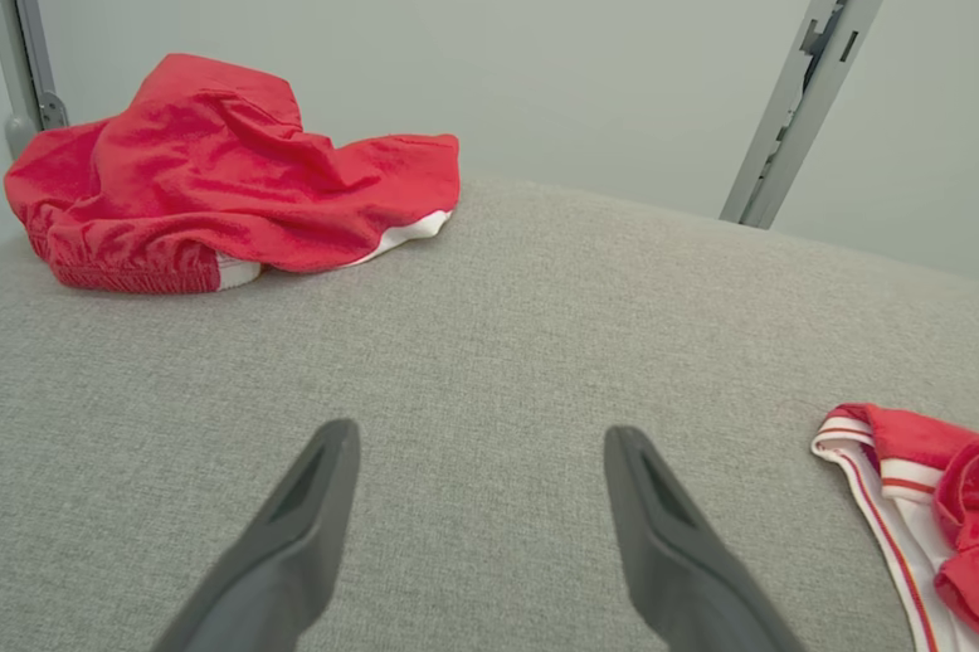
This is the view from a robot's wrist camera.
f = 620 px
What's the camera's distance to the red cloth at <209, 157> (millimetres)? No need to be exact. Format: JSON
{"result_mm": 342}

